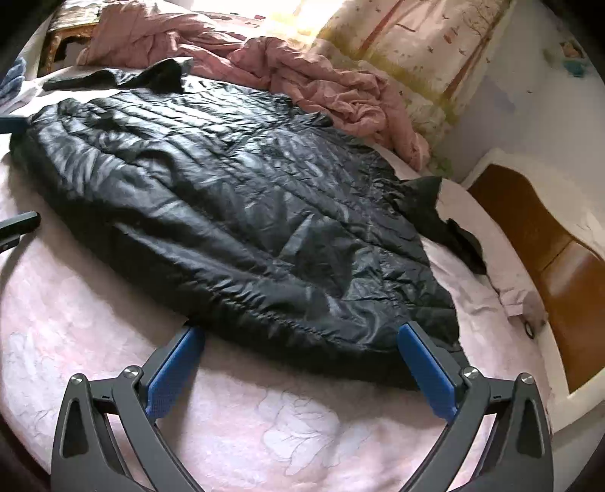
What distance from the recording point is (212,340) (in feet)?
0.369

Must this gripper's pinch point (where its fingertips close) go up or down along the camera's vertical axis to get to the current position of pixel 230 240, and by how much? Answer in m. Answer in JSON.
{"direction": "up", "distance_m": 0.045}

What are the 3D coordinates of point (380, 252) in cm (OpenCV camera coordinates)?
(7.5, -0.3, 21.3)

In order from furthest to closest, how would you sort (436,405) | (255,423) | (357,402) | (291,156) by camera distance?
(291,156) > (357,402) > (255,423) > (436,405)

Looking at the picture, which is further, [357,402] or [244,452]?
[357,402]

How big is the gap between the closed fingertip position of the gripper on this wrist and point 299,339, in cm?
2.0

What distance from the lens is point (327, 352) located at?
112 millimetres

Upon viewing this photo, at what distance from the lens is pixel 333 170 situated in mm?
334

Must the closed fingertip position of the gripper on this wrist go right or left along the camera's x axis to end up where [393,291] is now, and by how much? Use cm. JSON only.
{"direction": "right", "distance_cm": 6.7}

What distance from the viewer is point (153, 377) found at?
0.205ft

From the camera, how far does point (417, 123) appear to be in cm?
94.9

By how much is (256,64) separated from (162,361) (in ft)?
2.859

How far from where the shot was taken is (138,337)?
0.091 metres

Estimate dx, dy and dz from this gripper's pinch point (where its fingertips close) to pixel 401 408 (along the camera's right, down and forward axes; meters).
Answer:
(0.071, 0.074, 0.002)

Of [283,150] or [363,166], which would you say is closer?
[283,150]

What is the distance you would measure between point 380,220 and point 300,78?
67.4 cm

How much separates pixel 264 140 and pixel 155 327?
281 mm

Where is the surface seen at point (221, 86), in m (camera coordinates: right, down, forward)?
(-0.199, -0.421, 0.442)

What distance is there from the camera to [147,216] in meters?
0.102

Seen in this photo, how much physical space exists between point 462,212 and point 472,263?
305mm

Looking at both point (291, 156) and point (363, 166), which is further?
point (363, 166)

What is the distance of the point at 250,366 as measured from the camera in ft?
0.368

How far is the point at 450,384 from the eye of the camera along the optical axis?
63 millimetres

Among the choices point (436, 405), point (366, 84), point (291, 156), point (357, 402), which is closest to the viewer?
point (436, 405)

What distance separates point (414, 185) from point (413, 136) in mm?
600

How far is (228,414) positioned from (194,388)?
0.068 ft

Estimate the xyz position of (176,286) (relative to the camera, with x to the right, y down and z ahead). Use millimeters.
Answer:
(-61, 15, 101)
